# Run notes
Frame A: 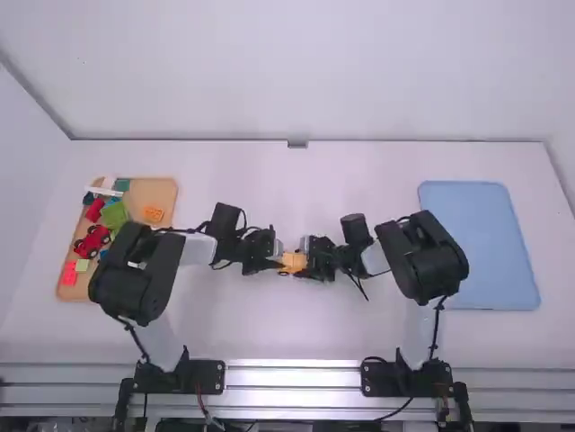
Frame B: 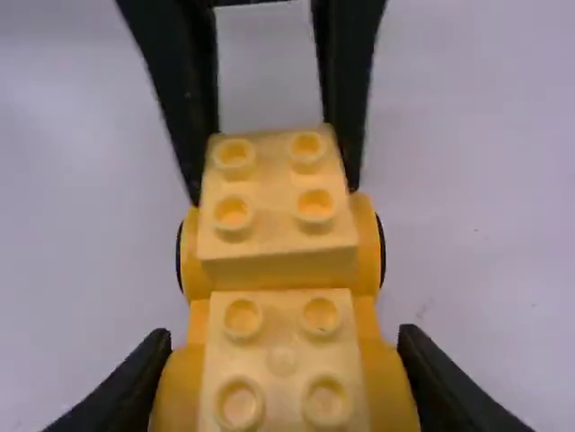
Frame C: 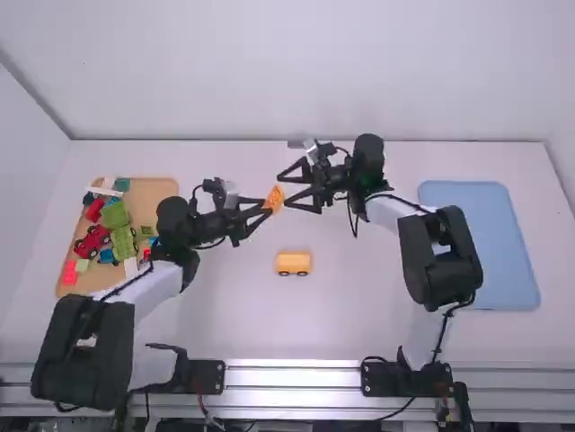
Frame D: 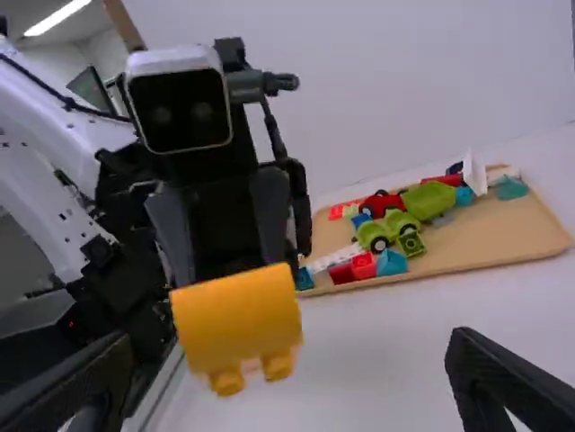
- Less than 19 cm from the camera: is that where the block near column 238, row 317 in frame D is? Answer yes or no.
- Yes.
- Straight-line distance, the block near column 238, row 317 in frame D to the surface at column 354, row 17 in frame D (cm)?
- I'd say 71.3 cm.
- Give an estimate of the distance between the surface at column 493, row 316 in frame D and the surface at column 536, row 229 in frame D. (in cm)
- It comes to 16.1 cm.
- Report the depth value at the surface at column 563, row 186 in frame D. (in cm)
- I'd estimate 52.4 cm.
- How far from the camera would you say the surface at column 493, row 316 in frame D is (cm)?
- Depth: 38.0 cm.
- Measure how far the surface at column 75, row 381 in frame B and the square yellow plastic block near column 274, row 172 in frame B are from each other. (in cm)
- approx 9.0 cm
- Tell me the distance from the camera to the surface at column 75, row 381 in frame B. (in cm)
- It's about 10.7 cm away.
